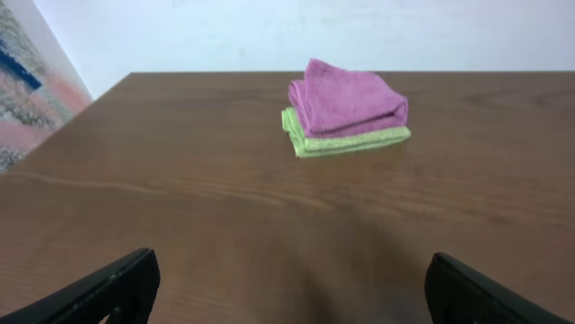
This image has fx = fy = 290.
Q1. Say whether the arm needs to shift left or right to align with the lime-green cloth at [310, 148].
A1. right

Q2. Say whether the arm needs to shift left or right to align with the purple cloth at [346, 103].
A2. right

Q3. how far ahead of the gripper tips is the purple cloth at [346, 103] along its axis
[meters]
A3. 0.309

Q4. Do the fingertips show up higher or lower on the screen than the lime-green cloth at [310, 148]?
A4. lower

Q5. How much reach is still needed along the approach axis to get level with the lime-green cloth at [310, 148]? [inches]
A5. 11.2

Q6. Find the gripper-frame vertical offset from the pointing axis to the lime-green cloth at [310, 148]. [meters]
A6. down by 0.080

